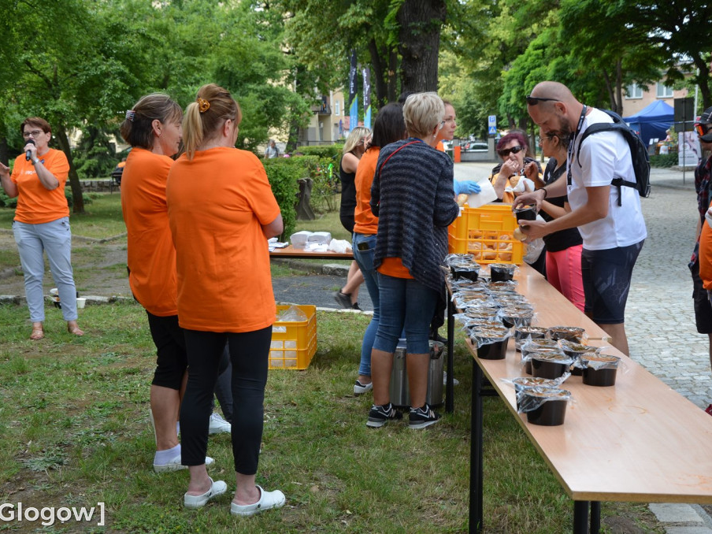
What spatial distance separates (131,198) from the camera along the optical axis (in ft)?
12.1

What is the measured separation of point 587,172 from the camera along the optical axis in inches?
152

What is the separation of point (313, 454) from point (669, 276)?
7.66 metres

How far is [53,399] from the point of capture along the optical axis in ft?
17.2

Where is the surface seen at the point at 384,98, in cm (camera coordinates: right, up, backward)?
(81, 476, -2050)

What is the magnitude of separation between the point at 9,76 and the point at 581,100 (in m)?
28.8

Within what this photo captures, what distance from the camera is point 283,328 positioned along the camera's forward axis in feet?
19.6

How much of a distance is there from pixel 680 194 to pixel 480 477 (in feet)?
76.0

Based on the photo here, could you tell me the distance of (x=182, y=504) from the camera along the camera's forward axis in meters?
3.64

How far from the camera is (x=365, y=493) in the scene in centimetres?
375

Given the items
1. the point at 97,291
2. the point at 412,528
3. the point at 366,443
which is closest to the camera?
the point at 412,528

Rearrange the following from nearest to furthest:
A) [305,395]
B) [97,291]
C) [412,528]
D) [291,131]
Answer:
[412,528] → [305,395] → [97,291] → [291,131]

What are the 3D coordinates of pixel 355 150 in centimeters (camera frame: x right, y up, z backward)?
(0, 100, -625)

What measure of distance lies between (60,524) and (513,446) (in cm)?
250

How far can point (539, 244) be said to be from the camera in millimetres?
5028

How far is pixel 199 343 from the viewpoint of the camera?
11.1 feet

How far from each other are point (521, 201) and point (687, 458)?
276 centimetres

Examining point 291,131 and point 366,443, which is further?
point 291,131

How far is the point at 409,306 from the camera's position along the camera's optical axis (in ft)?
14.9

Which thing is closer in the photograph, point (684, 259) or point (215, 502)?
point (215, 502)

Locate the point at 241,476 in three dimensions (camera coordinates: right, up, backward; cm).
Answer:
(-56, -102, -352)

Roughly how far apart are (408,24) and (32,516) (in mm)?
9403

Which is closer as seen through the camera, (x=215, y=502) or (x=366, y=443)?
(x=215, y=502)
